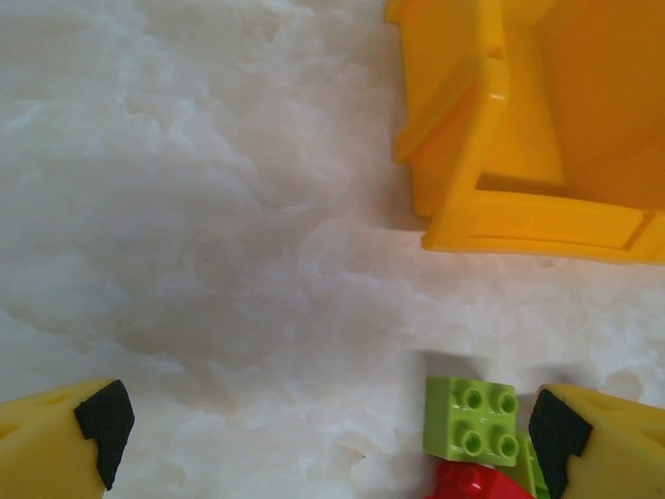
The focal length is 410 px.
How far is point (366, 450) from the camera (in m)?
0.168
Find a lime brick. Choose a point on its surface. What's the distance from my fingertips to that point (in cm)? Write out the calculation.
Where the fingertips would meet: at (329, 402), depth ≈ 9.4 cm
Lime brick: at (473, 418), depth ≈ 16.4 cm
Ahead = object depth - fingertip depth = 16.4 - 9.4 = 7.0 cm
Right of the fingertips ≈ 5.9 cm
Down from the fingertips ≈ 3.2 cm
Distance = sqrt(ahead^2 + right^2 + down^2) = sqrt(7.0^2 + 5.9^2 + 3.2^2) = 9.7 cm
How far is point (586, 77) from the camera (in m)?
0.228
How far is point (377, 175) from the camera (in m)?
0.206
